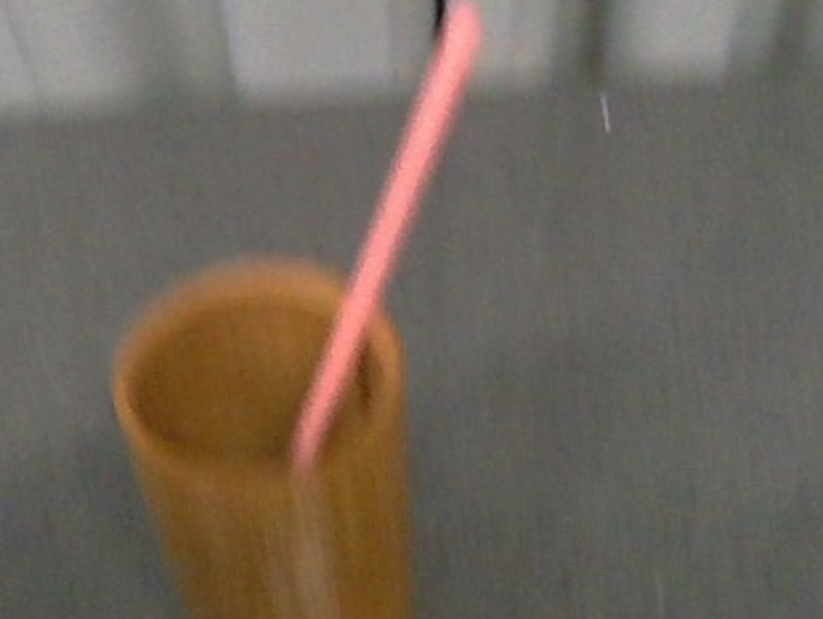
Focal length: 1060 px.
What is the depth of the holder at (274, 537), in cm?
28.9
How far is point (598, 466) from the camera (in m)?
0.390
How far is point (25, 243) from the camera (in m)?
0.495
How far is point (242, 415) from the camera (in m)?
0.315
